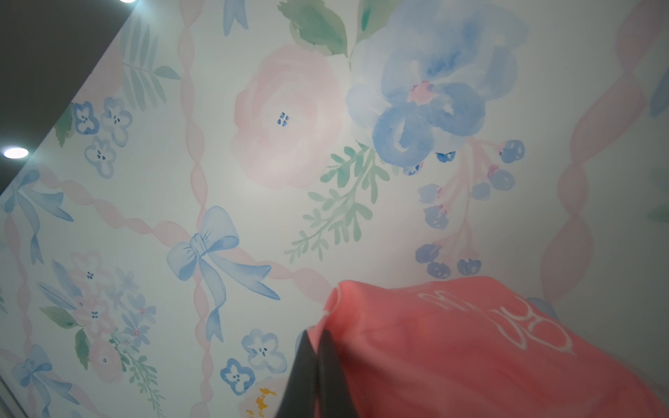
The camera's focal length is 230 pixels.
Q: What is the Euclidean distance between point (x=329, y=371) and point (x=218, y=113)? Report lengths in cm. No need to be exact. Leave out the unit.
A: 30
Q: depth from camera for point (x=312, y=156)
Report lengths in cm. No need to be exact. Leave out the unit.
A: 28
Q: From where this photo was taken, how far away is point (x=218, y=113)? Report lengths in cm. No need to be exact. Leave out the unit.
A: 30
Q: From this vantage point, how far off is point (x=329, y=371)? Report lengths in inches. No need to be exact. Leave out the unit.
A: 3
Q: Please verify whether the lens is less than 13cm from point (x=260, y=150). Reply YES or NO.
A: NO
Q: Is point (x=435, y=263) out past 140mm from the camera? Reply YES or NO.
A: YES
